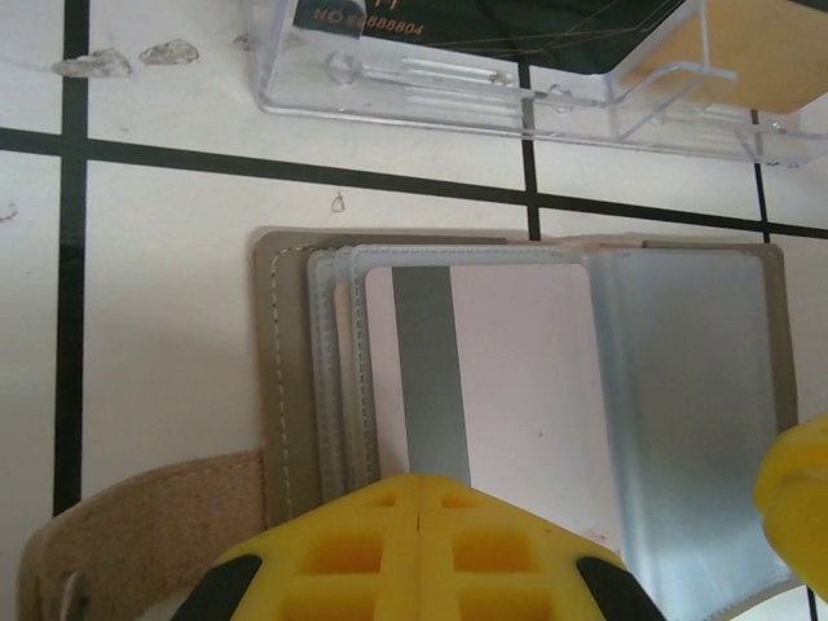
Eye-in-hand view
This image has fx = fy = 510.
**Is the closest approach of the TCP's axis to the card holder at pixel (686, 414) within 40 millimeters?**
No

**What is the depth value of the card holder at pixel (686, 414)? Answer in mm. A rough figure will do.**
136 millimeters from the camera.

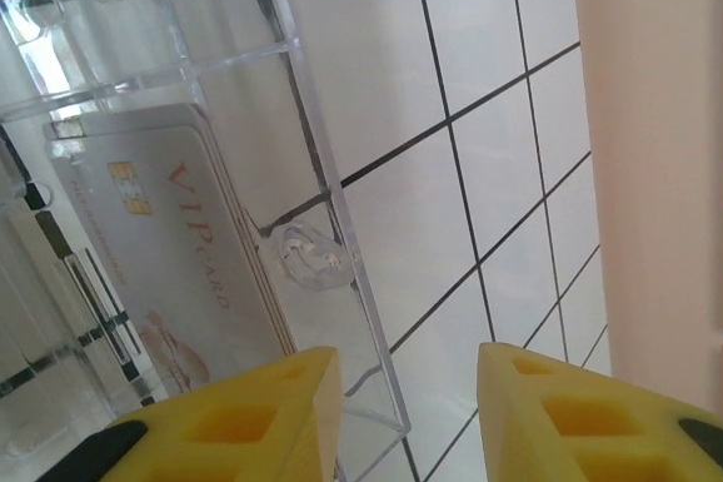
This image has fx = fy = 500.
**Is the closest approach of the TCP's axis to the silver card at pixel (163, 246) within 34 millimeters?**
No

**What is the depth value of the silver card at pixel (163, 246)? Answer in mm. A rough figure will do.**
97 millimeters from the camera.

